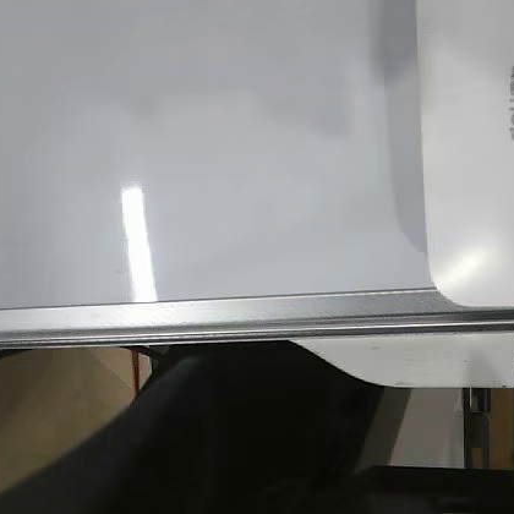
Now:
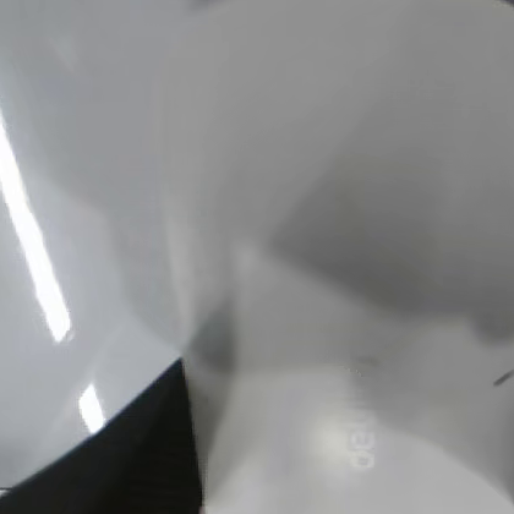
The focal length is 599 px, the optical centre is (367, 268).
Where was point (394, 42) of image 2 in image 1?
out of view
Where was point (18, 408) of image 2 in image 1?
[220, 229]
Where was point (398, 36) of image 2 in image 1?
out of view
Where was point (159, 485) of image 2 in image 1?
on the gripper
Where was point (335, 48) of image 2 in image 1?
out of view
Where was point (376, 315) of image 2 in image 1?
out of view
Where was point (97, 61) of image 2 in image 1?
out of view
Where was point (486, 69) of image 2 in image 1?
out of view
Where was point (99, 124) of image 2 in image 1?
out of view
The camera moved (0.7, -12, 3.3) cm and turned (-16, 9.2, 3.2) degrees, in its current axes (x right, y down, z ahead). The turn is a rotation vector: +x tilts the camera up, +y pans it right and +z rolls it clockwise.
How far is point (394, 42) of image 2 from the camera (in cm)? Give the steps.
In image 1: out of view, so can't triangulate
Depth ≈ 8.7 cm
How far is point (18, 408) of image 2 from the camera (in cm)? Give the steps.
In image 1: (220, 229)
Lens distortion: small
Without the rotation = (220, 229) rotated by (16, -9.2, -3.2) degrees = (93, 58)
Parallax in y = 58 - 408 = -350 px
Pixels from centre = 58 - 268 = -210 px
Depth = (focal length * move down - pixels from centre * move ahead) / parallax = (599 * (-12) - (-210) * 3.3) / (-350) = (-7188 - (-693)) / (-350) = -6495 / (-350) = 18.6 cm
